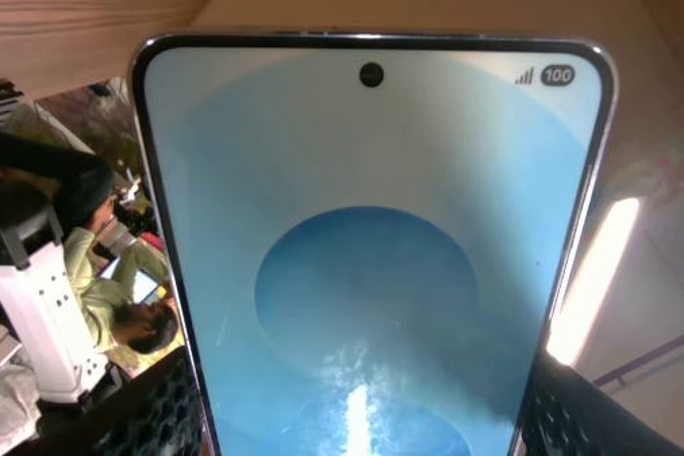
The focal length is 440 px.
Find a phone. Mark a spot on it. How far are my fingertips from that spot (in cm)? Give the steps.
Where the fingertips would meet: at (359, 369), depth ≈ 9.5 cm
Phone: at (371, 163), depth ≈ 7.2 cm
Ahead = object depth − fingertip depth = 7.2 − 9.5 = -2.3 cm
Right of the fingertips ≈ 0.2 cm
Down from the fingertips ≈ -4.2 cm
Total distance = √(ahead² + right² + down²) = √((-2.3)² + 0.2² + (-4.2)²) = 4.8 cm
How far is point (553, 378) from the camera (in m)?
0.086
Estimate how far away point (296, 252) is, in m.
0.079
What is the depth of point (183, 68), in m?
0.065
